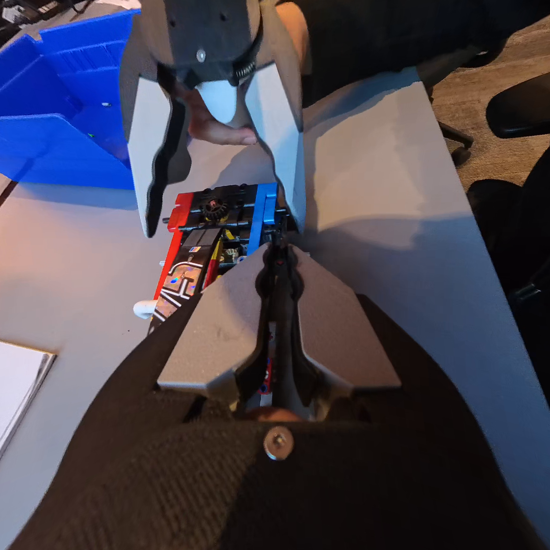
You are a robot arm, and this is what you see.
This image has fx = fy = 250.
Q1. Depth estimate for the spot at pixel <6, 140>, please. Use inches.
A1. Roughly 10.7 in

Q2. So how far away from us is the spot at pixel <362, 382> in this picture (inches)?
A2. Roughly 2.5 in

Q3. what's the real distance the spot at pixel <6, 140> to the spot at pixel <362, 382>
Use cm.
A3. Roughly 41.5 cm

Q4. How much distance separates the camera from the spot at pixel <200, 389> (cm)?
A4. Roughly 6.5 cm

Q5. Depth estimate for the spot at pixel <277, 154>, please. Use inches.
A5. Roughly 6.0 in

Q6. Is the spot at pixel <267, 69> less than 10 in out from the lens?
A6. Yes

